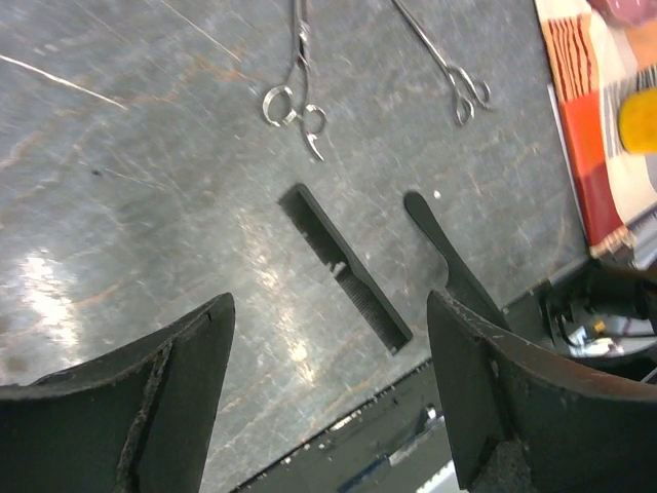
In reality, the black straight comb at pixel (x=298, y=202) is 1 in wide.
